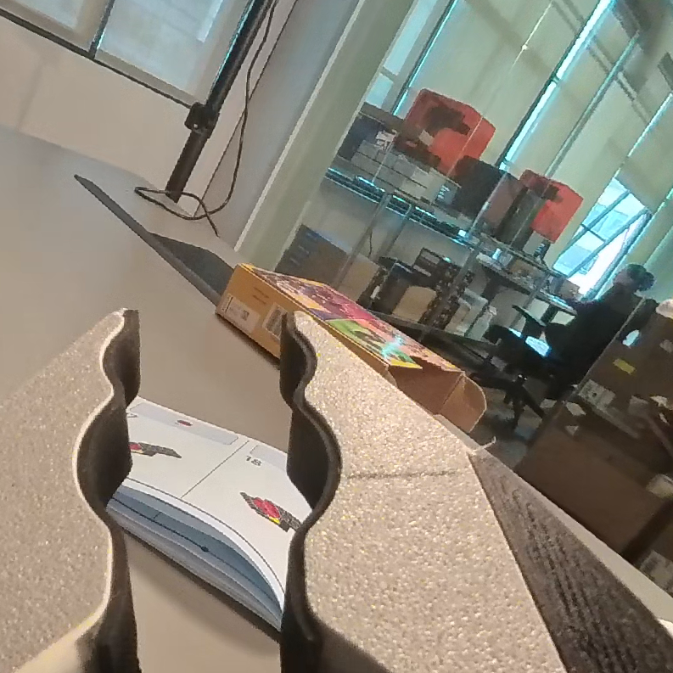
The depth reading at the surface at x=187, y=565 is 0.24 metres.
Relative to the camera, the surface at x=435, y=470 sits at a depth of 0.09 metres.
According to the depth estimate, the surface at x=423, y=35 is 4.54 metres from the camera.
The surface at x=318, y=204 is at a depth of 4.40 metres.
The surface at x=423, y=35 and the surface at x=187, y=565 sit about 4.74 metres from each other.
